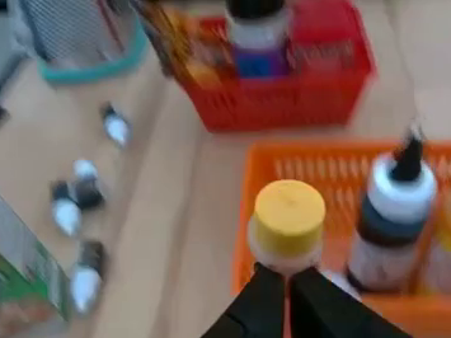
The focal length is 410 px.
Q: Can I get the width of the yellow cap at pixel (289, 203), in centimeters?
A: 1.6
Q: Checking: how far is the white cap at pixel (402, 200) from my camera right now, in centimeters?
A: 18.5
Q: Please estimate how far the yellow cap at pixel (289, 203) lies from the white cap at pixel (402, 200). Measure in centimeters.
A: 10.5
